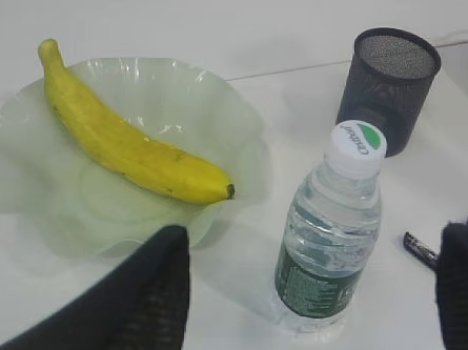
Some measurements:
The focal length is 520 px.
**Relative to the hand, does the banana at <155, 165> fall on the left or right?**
left

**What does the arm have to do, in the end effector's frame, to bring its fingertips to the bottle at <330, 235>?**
0.012 m to the right / 0.097 m down / 0.159 m forward

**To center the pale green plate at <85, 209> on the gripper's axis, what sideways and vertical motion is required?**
0.183 m to the left / 0.144 m down

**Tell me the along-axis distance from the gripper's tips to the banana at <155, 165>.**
approximately 0.281 m

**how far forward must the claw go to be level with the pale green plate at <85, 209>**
approximately 0.270 m

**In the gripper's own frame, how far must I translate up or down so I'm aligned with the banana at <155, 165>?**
0.110 m down

